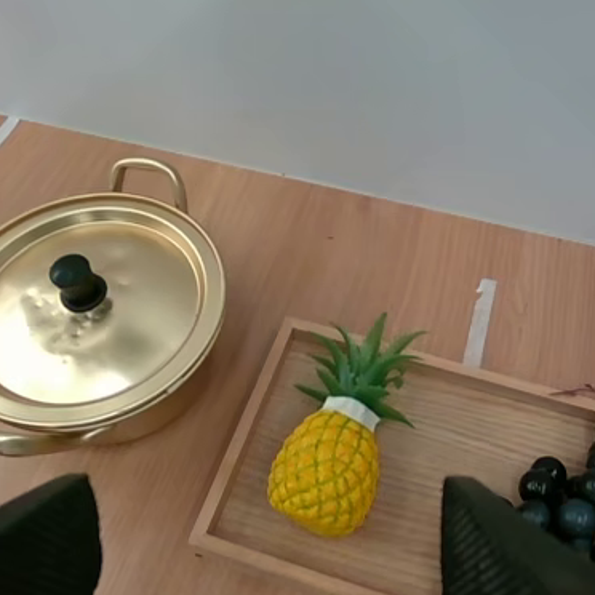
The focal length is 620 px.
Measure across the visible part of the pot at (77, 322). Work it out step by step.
Actual span ≈ 16.2 cm
Opposite edges: (21, 218), (131, 438)
Span in the image = √((131 − 21)² + (438 − 218)²) = 246 px
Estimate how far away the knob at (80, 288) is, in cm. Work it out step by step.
Actual span ≈ 3.3 cm
Opposite edges: (57, 260), (95, 306)
Span in the image = √((95 − 57)² + (306 − 260)²) = 60 px
Depth = focal length × actual span ÷ span in the image = 620 × 3.3 ÷ 60 = 34.1 cm
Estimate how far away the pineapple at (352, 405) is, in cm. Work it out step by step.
Actual span ≈ 12.2 cm
Opposite edges: (307, 526), (385, 320)
Span in the image = √((385 − 307)² + (526 − 320)²) = 220 px
Depth = focal length × actual span ÷ span in the image = 620 × 12.2 ÷ 220 = 34.4 cm
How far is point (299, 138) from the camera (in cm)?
48.7
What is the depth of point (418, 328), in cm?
44.3
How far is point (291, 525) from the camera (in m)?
0.363
